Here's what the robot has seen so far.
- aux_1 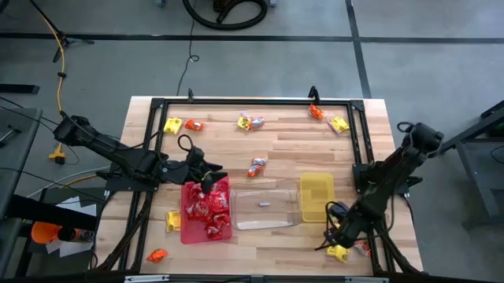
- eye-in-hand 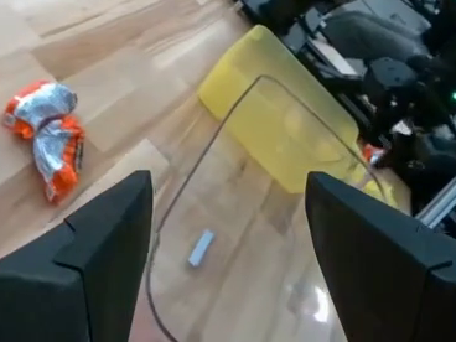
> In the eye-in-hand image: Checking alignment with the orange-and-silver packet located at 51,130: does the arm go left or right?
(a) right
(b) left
(b)
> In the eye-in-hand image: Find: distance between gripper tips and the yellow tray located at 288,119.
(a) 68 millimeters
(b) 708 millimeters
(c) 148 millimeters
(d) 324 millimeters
(d)
